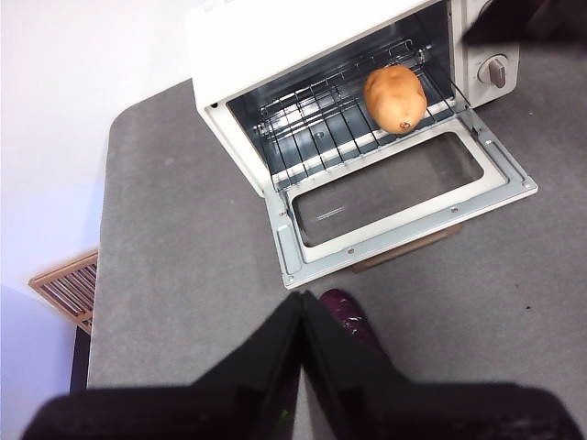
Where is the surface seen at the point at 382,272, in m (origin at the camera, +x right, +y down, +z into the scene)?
(0.098, 0.062, 0.495)

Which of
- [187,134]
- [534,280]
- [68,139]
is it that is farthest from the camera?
[68,139]

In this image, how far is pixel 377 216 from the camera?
538mm

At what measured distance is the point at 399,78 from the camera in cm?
48.7

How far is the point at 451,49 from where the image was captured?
1.546 ft

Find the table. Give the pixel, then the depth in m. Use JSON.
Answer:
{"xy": [175, 238], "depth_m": 0.641}

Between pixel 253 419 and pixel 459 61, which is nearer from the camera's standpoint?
pixel 253 419

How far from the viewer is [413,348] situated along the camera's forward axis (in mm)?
439

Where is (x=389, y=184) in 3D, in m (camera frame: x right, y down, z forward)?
(0.119, -0.048, 0.557)

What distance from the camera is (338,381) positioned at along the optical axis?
0.078 meters

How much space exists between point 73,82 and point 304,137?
1.693 ft

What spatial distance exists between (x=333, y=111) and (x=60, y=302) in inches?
44.03

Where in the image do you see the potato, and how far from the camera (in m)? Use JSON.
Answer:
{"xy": [394, 97], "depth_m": 0.481}

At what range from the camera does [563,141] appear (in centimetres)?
50.3

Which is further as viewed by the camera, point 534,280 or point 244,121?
point 244,121

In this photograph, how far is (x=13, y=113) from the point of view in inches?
32.56

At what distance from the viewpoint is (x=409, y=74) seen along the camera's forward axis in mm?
493

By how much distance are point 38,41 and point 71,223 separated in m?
0.499

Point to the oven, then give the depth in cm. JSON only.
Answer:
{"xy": [276, 27], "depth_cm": 46.7}

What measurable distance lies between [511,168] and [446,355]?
0.219 meters
